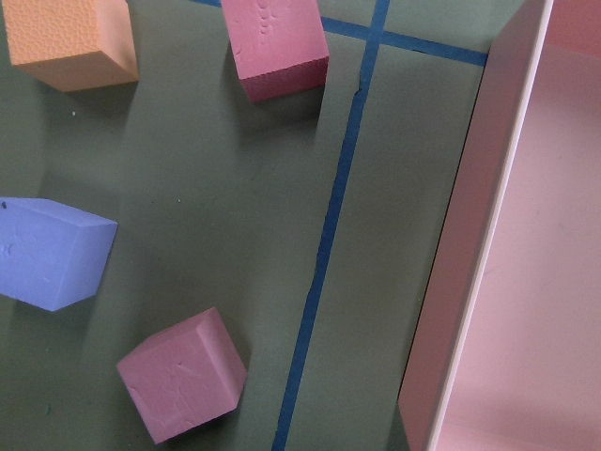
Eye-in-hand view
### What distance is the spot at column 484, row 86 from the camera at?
0.316 meters

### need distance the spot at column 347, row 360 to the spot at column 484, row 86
0.229 meters

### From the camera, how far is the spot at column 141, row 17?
0.333 meters

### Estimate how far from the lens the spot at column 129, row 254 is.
0.339 meters

